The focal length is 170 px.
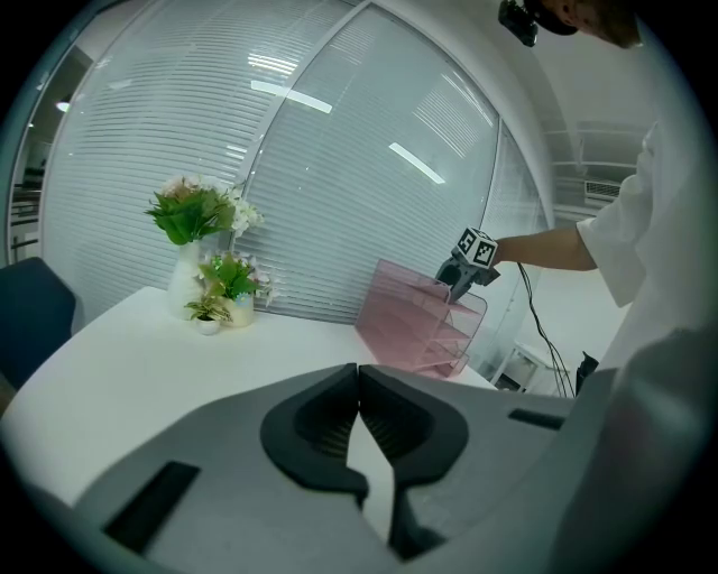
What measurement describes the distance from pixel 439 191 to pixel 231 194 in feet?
2.52

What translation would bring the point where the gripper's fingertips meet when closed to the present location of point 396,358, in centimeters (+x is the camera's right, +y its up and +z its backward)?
(9.6, -15.0, -33.0)

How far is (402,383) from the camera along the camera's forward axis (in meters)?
0.08

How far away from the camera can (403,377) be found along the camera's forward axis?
85 mm

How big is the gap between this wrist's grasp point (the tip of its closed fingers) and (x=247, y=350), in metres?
0.36

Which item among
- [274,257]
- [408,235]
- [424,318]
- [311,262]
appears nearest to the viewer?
[424,318]

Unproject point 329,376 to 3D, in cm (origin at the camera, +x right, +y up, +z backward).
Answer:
(-1.6, -5.1, -8.6)

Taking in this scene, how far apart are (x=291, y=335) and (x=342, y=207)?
0.43 metres

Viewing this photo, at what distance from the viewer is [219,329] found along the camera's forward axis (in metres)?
0.34

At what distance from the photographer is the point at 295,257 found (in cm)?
51.9

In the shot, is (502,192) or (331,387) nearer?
(331,387)

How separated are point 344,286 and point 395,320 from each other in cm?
23.2

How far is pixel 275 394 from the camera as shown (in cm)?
6.4

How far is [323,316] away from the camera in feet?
2.03

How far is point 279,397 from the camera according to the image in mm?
61

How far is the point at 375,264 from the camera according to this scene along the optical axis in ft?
2.11

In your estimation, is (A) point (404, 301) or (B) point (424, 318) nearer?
(B) point (424, 318)

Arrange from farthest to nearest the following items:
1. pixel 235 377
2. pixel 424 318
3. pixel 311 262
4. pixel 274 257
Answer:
pixel 311 262 → pixel 274 257 → pixel 424 318 → pixel 235 377

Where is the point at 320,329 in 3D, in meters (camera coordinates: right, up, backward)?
(-0.130, -0.149, -0.550)

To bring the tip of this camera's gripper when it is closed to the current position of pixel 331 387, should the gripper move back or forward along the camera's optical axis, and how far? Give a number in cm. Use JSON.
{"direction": "back", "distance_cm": 3.4}

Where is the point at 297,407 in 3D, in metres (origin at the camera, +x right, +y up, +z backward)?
(-0.024, -0.048, -0.055)

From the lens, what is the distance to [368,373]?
0.305 ft

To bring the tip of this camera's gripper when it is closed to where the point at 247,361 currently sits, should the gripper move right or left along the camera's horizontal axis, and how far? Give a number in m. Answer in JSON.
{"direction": "left", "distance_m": 0.244}

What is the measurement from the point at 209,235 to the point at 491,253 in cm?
74.5

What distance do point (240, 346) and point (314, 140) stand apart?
61.9 cm

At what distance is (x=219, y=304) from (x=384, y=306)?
0.46 m

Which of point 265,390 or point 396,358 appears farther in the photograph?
point 396,358
